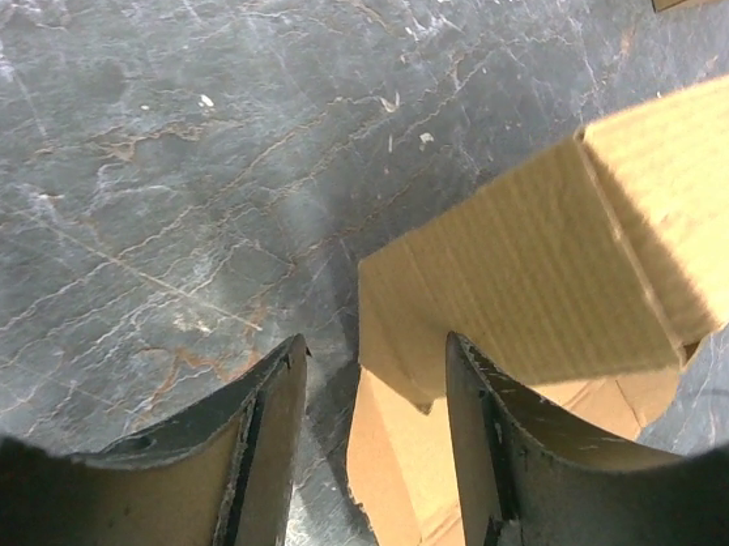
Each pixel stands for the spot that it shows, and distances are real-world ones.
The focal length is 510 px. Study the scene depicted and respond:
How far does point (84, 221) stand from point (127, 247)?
0.047 ft

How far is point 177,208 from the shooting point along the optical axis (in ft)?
0.58

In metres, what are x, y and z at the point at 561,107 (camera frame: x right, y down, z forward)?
(0.123, -0.103, 0.316)

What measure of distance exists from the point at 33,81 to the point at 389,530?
0.684ft

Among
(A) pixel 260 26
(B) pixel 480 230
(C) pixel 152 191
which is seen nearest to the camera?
(B) pixel 480 230

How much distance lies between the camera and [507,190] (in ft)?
0.40

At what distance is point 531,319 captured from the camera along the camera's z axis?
127mm

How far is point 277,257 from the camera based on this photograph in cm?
19.6

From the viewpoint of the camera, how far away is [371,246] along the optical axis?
0.22 meters

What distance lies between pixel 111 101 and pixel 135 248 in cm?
4.8

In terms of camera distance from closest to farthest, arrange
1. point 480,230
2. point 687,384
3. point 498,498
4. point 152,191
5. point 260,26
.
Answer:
1. point 498,498
2. point 480,230
3. point 152,191
4. point 260,26
5. point 687,384

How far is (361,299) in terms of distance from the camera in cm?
19.7

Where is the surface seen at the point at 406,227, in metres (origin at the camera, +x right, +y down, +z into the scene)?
(0.020, -0.021, 0.234)

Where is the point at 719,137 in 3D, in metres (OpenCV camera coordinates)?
(0.090, -0.034, 0.126)

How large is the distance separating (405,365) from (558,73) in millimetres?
232

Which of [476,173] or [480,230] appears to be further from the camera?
[476,173]

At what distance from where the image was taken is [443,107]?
0.25 meters

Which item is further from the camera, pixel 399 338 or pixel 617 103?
pixel 617 103

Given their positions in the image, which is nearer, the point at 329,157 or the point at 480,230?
the point at 480,230

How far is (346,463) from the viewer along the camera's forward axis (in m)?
0.21

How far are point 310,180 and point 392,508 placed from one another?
14.3cm

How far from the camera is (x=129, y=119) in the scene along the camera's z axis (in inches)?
6.64

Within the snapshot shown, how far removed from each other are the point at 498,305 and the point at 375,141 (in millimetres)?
118
